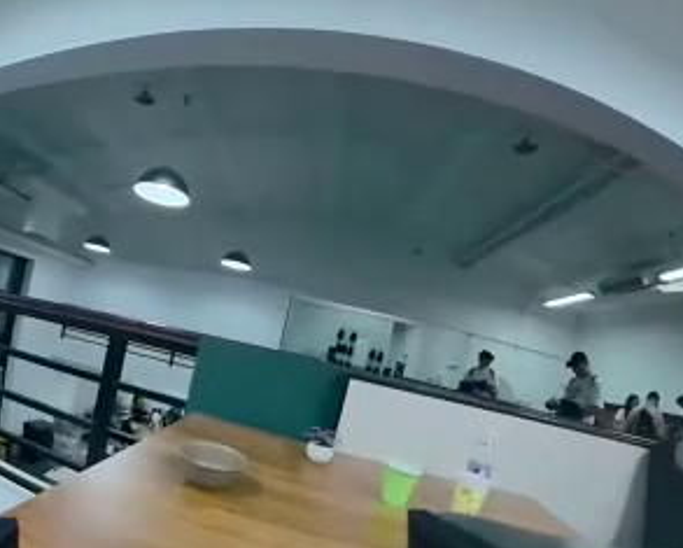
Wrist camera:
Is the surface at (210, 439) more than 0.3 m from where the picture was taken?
Yes.
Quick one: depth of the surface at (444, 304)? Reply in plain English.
Approximately 4.68 m.
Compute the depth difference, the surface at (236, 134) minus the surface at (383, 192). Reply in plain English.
-0.79 m, approximately.
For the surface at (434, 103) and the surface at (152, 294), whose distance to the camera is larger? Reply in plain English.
the surface at (152, 294)
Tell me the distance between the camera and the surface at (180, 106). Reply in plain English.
2.77 m, roughly.
